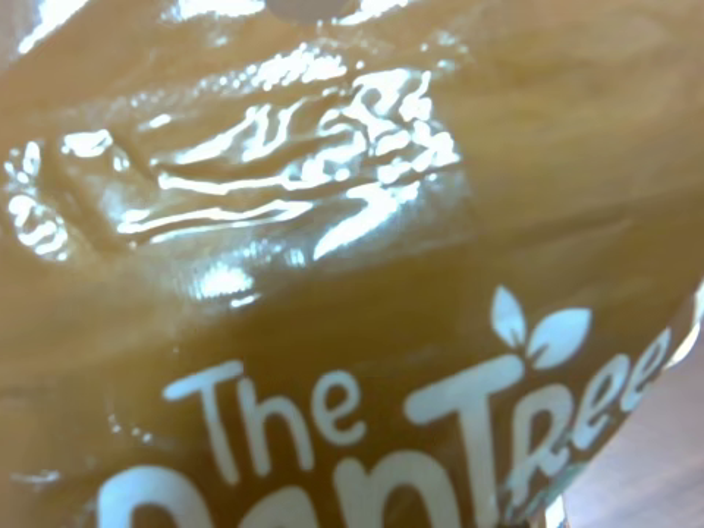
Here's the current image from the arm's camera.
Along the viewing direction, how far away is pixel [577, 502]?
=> 39.4 centimetres.
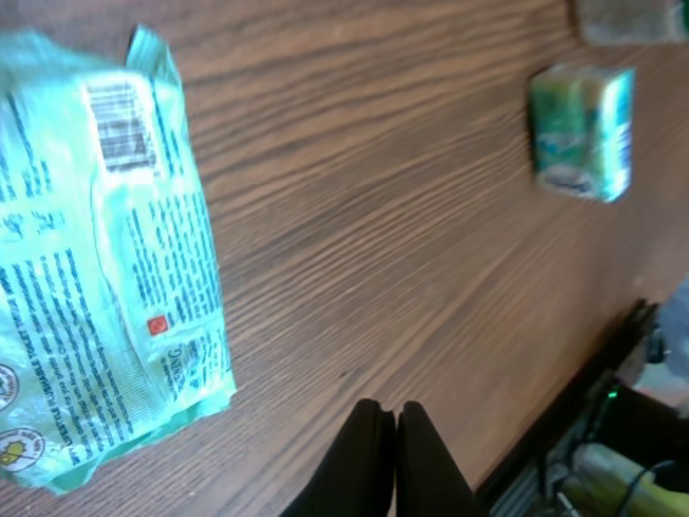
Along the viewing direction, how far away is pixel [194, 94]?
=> 16.0 centimetres.
